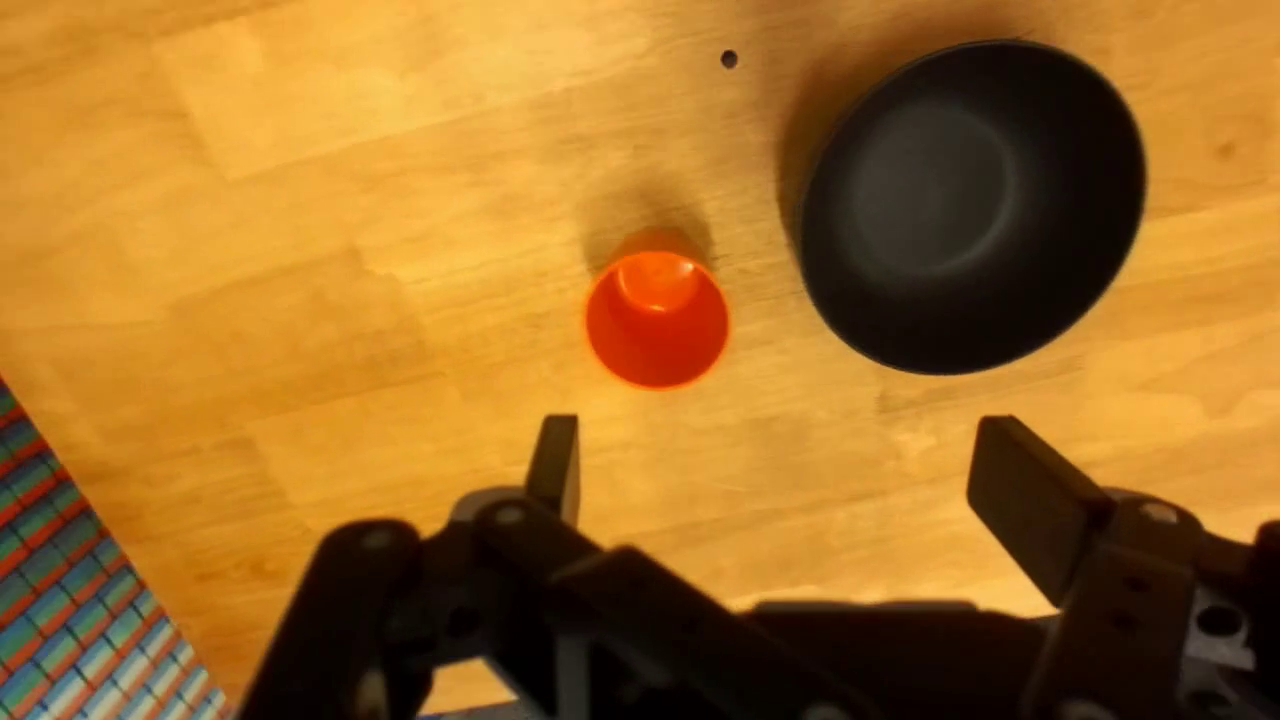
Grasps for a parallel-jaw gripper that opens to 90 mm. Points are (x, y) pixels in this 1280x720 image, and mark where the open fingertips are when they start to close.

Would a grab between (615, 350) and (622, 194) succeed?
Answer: No

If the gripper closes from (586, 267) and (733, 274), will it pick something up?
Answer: Yes

